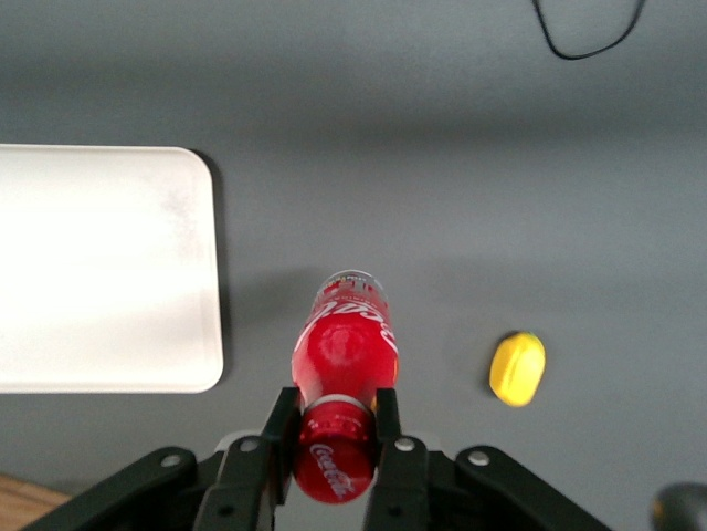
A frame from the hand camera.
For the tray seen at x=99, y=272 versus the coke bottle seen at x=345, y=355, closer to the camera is the coke bottle.
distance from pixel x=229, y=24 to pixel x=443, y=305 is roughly 35 centimeters
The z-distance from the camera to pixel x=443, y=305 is 47 centimeters.
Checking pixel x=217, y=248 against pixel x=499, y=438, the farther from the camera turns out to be pixel x=499, y=438.
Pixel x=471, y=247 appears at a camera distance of 46 centimeters.
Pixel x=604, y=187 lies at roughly 45 centimeters from the camera.
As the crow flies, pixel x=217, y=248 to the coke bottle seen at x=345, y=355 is 31 centimeters.
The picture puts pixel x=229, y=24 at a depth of 40 centimeters.
